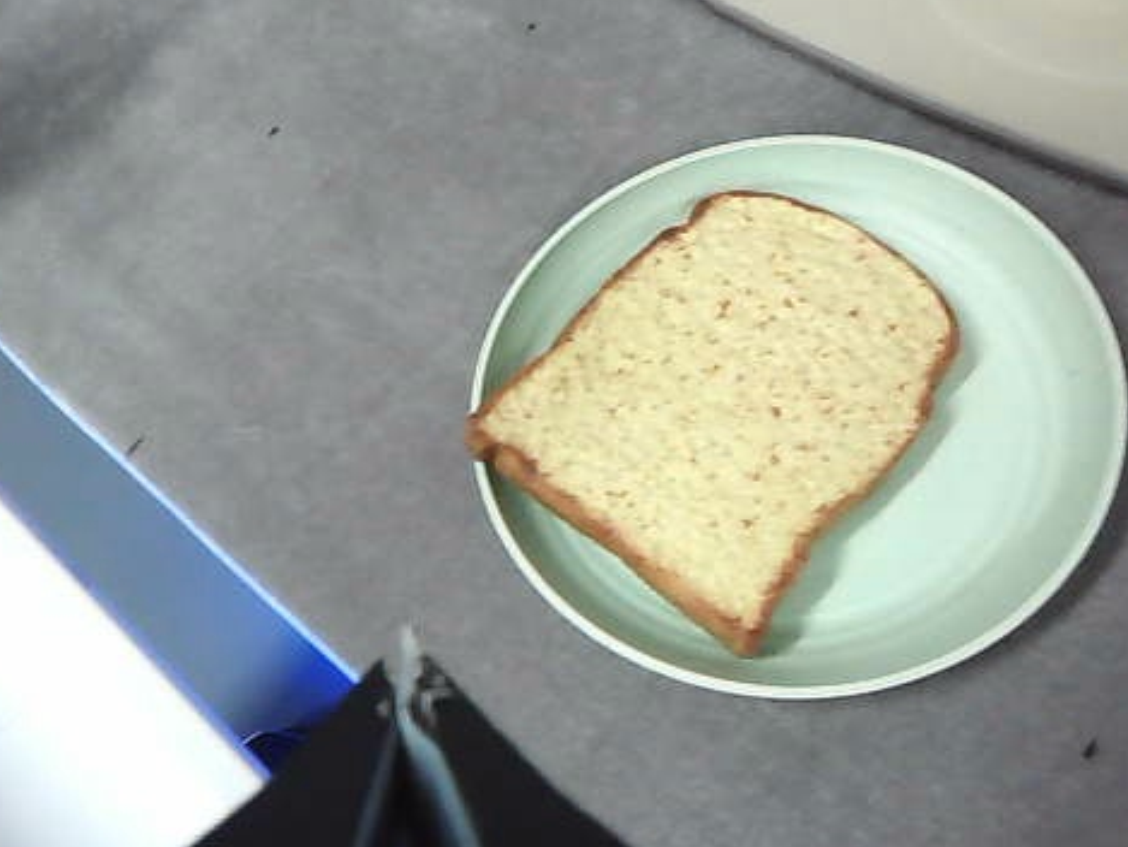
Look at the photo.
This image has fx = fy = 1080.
Operator: Estimate the real-world distance between the mint-green plate located at column 989, row 511 and the bread located at column 749, row 374. (Unit: m) Leave out the unit.
Robot: 0.084
Operator: teleop here, will the bread fit between the pads at 0.056 m open?
Robot: No
Operator: What's the z-distance of the bread from the camera? (Unit: m) Leave out the unit.
Robot: 0.354
